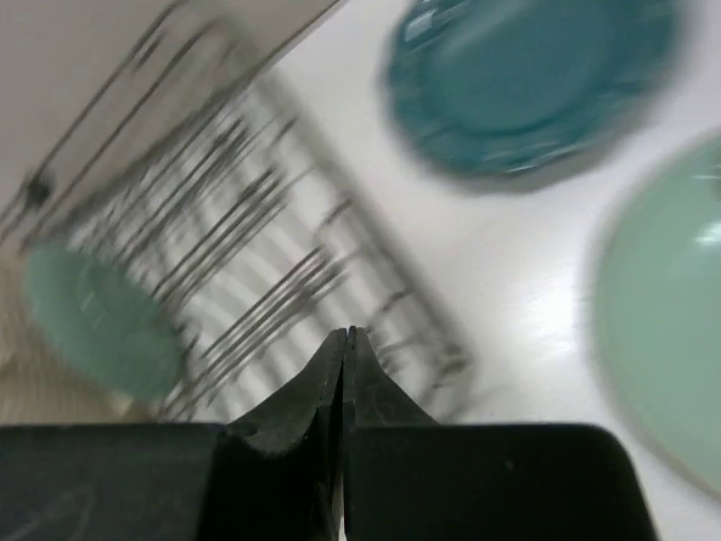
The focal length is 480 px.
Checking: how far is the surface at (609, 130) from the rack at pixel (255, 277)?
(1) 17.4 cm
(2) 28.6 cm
2
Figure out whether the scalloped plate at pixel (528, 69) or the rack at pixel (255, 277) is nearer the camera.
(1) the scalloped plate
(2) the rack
1
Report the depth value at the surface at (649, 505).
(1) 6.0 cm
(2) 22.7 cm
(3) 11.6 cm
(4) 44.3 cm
2
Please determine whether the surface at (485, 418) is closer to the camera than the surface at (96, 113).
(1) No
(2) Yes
2
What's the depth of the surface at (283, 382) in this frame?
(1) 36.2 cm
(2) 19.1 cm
1
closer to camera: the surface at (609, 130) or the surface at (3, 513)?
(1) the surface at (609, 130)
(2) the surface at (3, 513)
2
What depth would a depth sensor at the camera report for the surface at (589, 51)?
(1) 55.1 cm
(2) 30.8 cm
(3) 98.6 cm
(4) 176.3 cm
2
